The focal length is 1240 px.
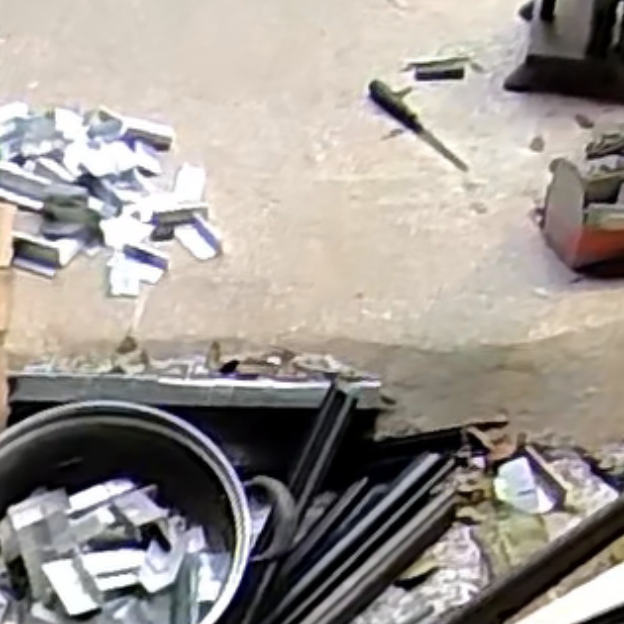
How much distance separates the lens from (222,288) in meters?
1.412

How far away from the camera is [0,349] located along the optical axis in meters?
1.318

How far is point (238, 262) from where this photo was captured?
4.766 feet

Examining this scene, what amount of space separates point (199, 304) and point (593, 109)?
68.6 centimetres

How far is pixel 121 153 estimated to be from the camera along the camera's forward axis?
1.574 metres

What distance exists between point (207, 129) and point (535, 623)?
0.803 metres

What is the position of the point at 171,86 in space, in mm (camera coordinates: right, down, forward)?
(-204, -328, 1784)

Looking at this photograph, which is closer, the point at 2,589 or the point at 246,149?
the point at 2,589

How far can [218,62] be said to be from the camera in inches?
71.60

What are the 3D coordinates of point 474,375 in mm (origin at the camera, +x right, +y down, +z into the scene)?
(176, 68, 1363)

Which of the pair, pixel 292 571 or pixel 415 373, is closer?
pixel 292 571

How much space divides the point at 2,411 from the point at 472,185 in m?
0.675

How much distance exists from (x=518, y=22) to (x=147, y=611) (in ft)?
3.800

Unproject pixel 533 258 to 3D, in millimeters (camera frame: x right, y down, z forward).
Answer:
(261, -64, 1481)

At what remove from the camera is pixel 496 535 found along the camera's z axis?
50.06 inches

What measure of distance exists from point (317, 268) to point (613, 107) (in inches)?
21.87

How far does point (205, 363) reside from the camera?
1.330 metres

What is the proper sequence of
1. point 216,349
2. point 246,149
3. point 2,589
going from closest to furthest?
point 2,589 → point 216,349 → point 246,149

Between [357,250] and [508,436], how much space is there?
11.40 inches

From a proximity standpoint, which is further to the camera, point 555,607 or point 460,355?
point 460,355

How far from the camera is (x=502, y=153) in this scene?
1.677 m

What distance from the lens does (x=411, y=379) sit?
4.429ft

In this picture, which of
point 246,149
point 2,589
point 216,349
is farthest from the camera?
point 246,149
